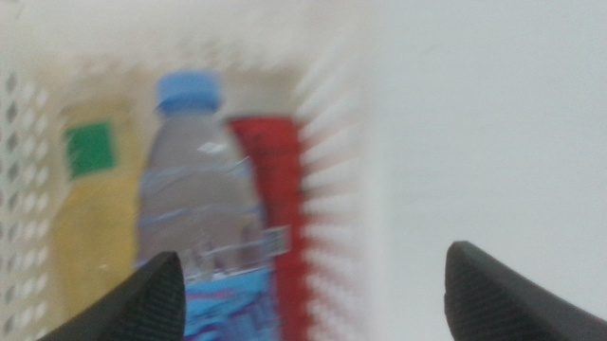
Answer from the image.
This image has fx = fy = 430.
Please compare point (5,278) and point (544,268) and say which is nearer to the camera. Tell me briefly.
Should be point (5,278).

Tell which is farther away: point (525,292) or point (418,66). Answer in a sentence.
Point (418,66) is the farther one.

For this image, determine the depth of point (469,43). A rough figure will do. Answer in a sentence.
The depth is 34 cm.

